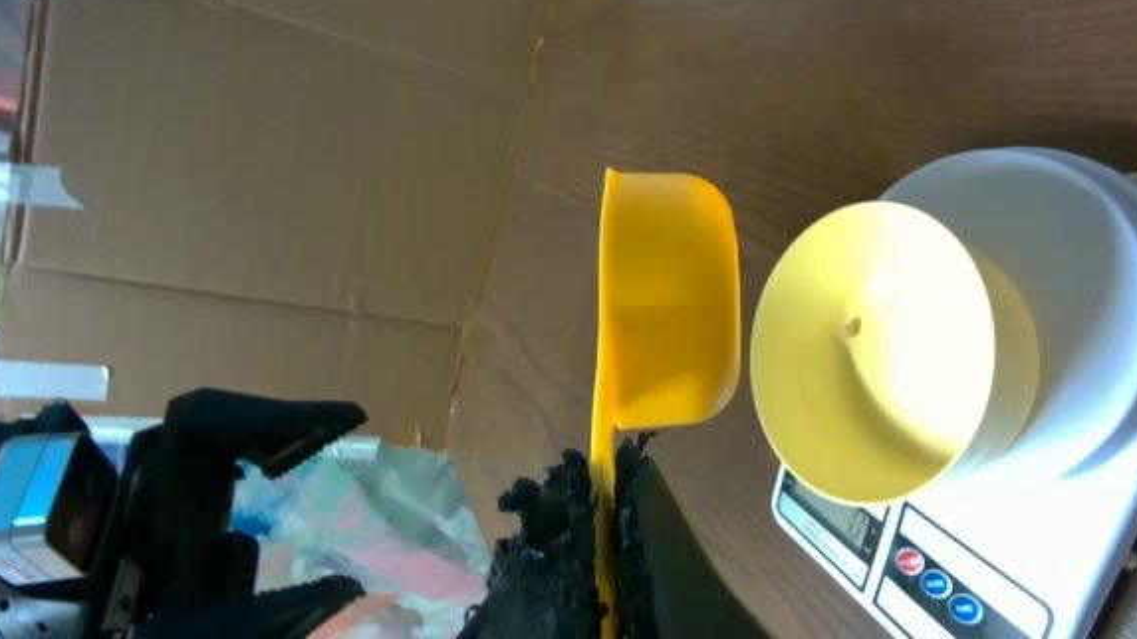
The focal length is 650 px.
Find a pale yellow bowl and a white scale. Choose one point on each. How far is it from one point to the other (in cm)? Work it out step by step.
Pale yellow bowl: at (893, 338), depth: about 27.7 cm
White scale: at (991, 558), depth: about 25.3 cm
Offset in the image plane: about 8.9 cm
Depth offset = 27.7 - 25.3 = 2.4 cm
Straight-line distance = sqrt(offset in the image plane^2 + depth offset^2) = sqrt(8.9^2 + 2.4^2) = 9.2 cm
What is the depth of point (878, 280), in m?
0.290
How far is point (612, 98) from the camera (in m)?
0.701
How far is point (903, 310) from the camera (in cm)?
27.6
